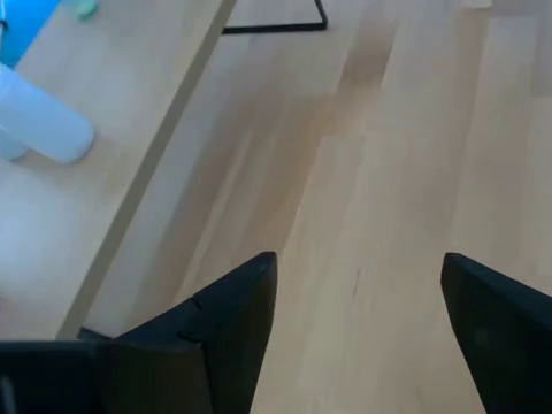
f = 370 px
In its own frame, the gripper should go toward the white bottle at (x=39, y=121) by 183 millimetres left and 30 millimetres up.
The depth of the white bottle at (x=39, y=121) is 223 millimetres.
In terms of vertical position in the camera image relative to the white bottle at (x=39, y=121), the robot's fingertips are further down.
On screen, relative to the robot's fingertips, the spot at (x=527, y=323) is lower.
